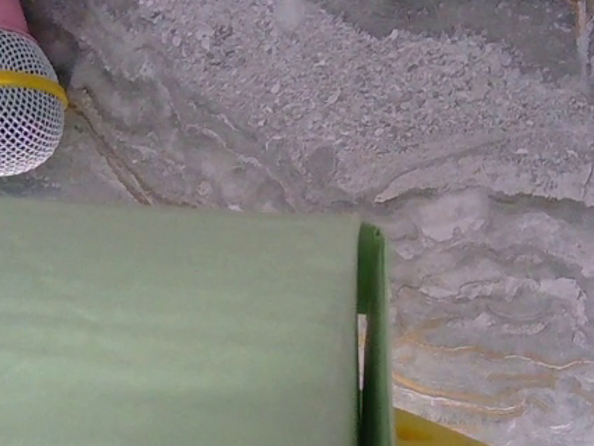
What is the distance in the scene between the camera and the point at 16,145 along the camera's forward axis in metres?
0.208

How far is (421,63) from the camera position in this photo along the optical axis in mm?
181

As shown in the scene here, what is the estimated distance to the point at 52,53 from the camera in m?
0.240

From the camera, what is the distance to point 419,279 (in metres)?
0.190

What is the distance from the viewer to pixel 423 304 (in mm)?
190

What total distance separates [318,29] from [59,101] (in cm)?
10.5

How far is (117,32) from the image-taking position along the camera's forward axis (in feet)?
0.743

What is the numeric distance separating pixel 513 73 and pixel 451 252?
0.206ft

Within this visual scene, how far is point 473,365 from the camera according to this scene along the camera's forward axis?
18.6cm

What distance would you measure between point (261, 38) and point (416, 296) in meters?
0.110

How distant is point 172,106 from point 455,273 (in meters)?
0.127

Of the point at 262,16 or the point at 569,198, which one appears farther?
the point at 262,16

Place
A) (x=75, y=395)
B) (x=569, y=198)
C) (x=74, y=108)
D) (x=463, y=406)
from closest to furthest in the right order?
1. (x=75, y=395)
2. (x=569, y=198)
3. (x=463, y=406)
4. (x=74, y=108)

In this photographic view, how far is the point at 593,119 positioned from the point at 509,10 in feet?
0.143

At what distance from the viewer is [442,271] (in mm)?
186

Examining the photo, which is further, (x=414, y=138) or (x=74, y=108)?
(x=74, y=108)

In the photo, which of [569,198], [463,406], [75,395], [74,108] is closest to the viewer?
[75,395]

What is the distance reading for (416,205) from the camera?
187 millimetres

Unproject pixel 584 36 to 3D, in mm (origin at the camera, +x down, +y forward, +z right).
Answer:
(-58, 161, 89)

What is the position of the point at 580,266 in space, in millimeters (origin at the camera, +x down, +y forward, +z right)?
(14, 169, 92)

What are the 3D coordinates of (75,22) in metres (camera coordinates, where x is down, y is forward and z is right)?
(-0.082, 0.234, -0.090)

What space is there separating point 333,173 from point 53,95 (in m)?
0.111

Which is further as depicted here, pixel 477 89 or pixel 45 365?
pixel 477 89
